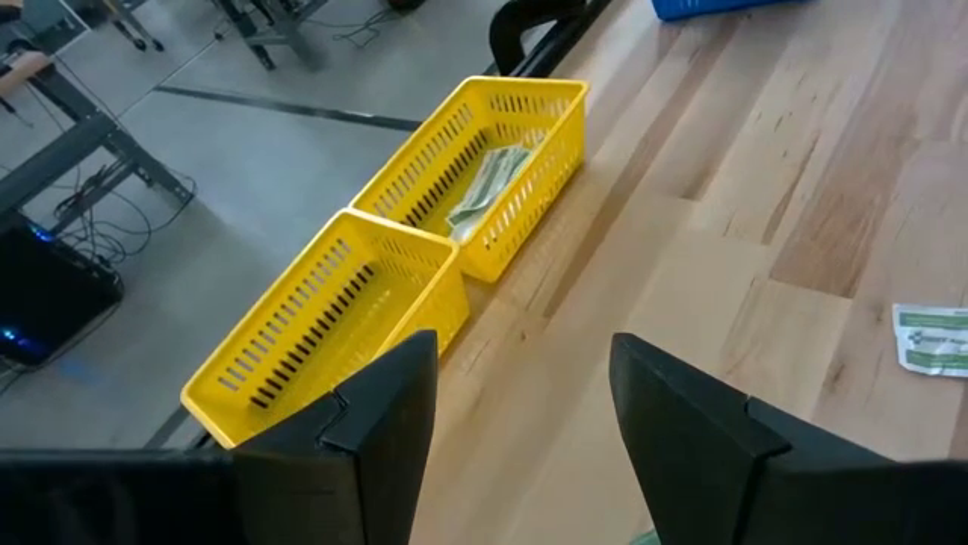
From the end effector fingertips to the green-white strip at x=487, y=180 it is 27.8 centimeters.
